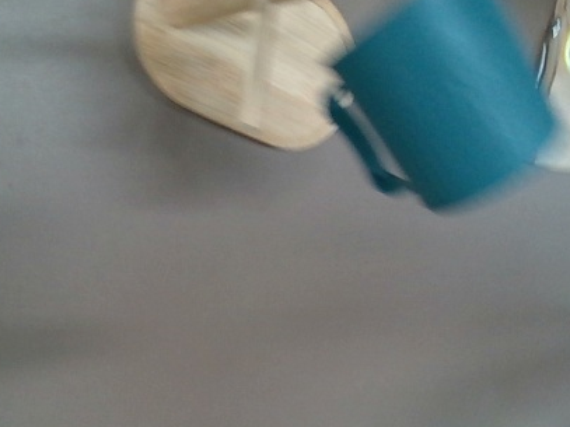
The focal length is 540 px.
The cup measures 9cm across.
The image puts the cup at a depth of 24cm.
